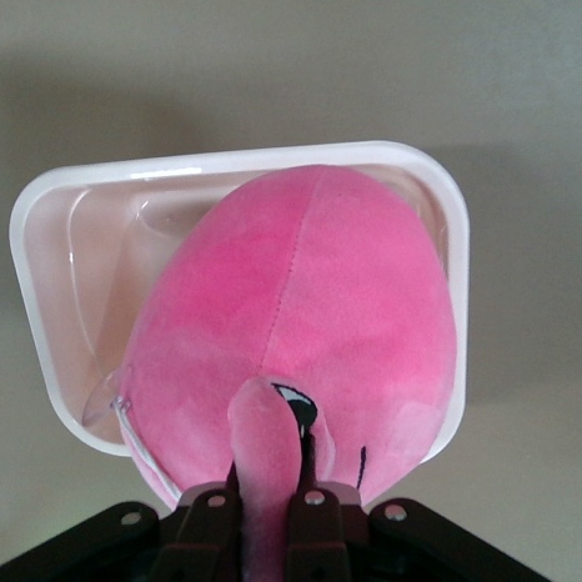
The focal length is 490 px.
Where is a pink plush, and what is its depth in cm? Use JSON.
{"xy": [304, 295], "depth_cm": 18.5}
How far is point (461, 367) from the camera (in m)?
0.329
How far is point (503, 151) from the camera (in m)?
0.410
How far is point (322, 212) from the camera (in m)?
0.210
